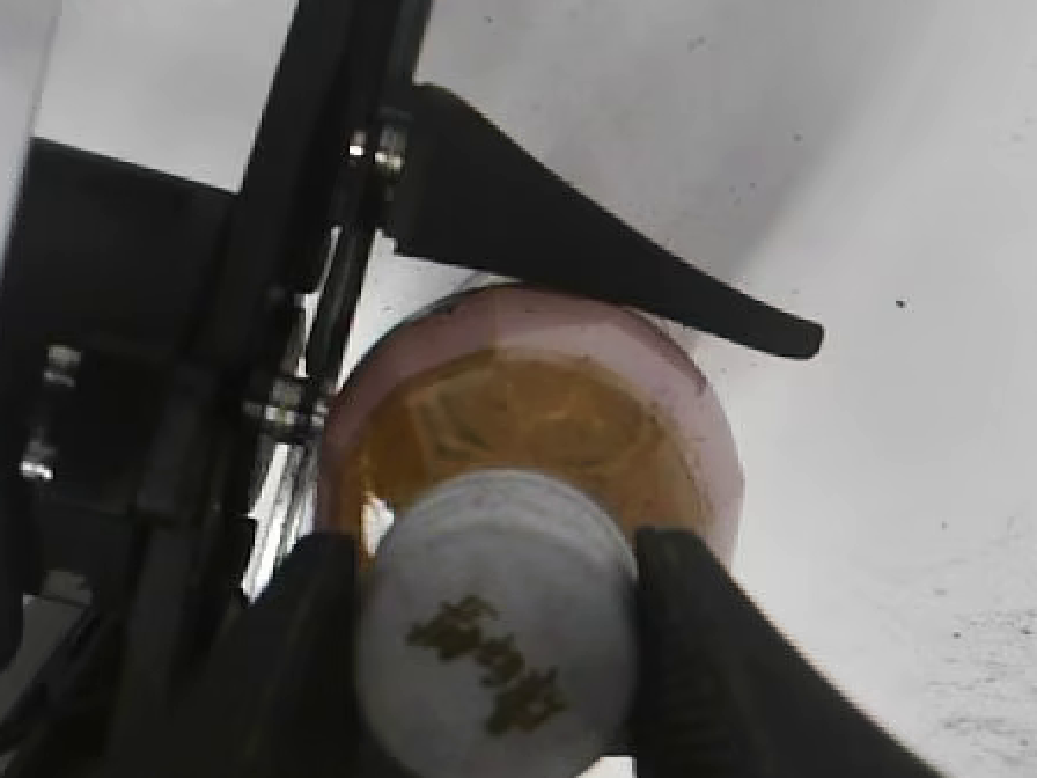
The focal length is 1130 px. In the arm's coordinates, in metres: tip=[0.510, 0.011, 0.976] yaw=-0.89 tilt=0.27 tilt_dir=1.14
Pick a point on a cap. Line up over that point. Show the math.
Cap: at (489, 630)
Spot straight below the gripper: (501, 619)
Gap right in the image ≈ 0.000 m
Gap up in the image ≈ 0.002 m
Image right, in the arm's axes = (cos(yaw), sin(yaw)) = (cos(-0.89), sin(-0.89)) = (0.629, -0.777)
Image up, in the arm's axes = (-sin(yaw), cos(yaw)) = (0.777, 0.629)
Move = gap right * image right + gap up * image up = 0.000 * (0.629, -0.777) + 0.002 * (0.777, 0.629) = (0.002, 0.001) m
Goal = tip + move = (0.510, 0.011) + (0.002, 0.001) = (0.512, 0.012) m
Length of the move = sqrt(0.002^2 + 0.001^2) = 0.002 m
Already lined up (within 0.02 m)? 0.002 < 0.02, so yes
